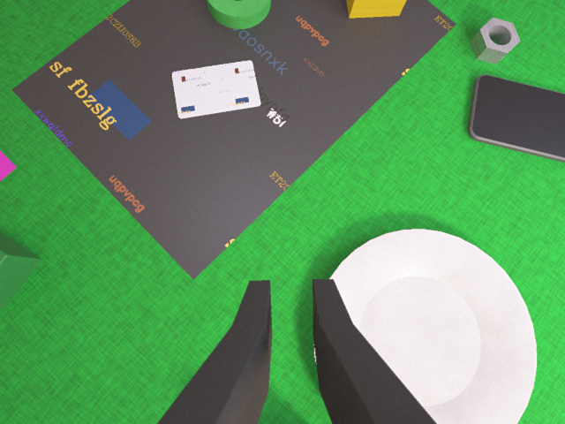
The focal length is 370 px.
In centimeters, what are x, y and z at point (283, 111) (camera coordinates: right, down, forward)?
(0.1, -10.5, 38.2)

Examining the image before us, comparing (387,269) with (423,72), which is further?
(423,72)

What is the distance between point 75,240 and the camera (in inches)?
13.61

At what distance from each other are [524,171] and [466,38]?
6.41 inches

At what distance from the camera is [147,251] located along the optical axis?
34.7 cm

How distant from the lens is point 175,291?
34.0 cm

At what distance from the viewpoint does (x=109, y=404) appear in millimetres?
318

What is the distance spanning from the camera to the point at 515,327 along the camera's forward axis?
33.3 cm

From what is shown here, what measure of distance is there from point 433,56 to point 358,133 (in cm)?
12.7

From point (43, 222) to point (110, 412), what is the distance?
0.607 ft

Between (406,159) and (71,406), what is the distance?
38.7 cm

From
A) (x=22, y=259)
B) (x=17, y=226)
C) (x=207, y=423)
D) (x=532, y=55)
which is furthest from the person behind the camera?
(x=532, y=55)

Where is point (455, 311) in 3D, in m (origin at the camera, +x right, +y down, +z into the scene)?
(0.163, 0.094, 0.344)

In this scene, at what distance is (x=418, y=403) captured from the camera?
70 mm

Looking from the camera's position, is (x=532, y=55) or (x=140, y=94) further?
(x=532, y=55)

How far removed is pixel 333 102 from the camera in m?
0.387

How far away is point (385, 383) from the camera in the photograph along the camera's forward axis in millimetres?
75
